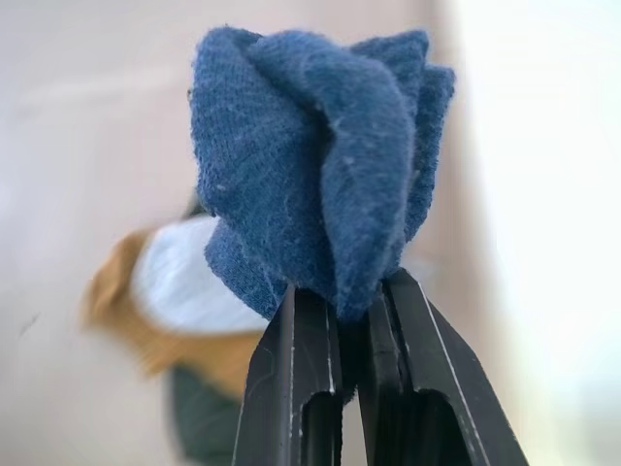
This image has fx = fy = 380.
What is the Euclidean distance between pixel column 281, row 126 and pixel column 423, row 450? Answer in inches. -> 2.5 inches
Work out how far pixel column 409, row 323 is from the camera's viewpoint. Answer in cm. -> 6.5 centimeters
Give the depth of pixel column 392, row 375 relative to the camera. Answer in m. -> 0.061 meters
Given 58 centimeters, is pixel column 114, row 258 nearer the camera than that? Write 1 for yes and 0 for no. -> 1
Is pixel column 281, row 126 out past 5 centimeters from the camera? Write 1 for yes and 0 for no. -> 1
